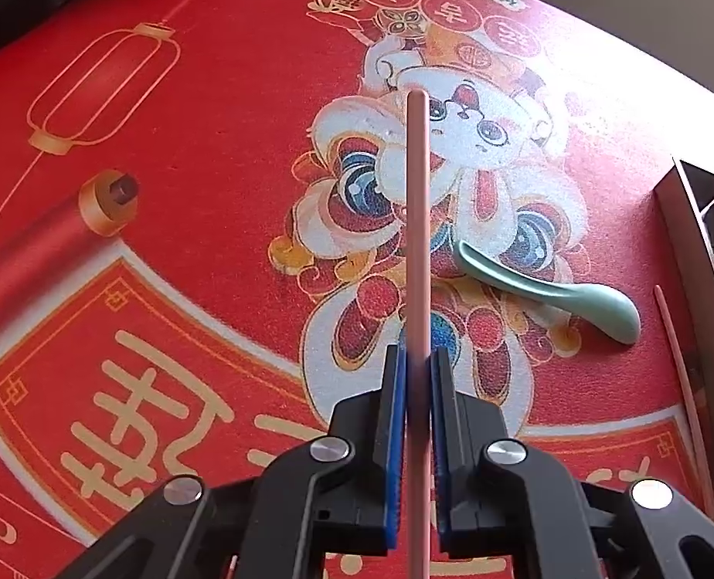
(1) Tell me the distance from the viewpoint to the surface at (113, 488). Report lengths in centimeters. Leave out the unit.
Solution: 19.1
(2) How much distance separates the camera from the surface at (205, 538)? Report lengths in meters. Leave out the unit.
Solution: 0.069
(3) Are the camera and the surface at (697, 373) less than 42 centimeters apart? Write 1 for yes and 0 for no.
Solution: 1
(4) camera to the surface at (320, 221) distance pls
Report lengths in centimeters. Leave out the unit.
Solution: 28.1
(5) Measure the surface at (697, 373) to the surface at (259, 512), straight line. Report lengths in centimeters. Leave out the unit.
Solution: 33.9
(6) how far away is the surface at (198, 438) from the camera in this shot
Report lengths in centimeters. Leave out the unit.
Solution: 21.2
